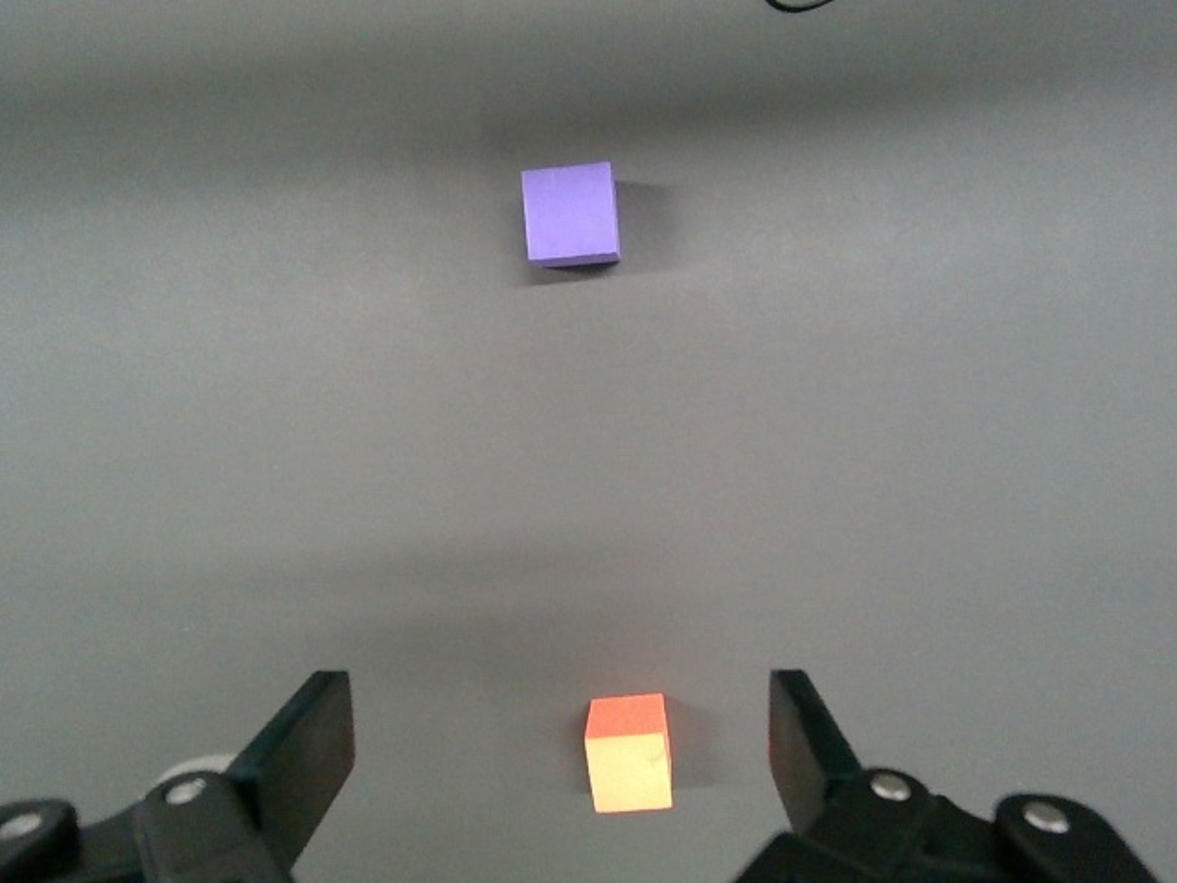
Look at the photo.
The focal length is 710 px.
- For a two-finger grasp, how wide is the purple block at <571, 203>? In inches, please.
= 2.5
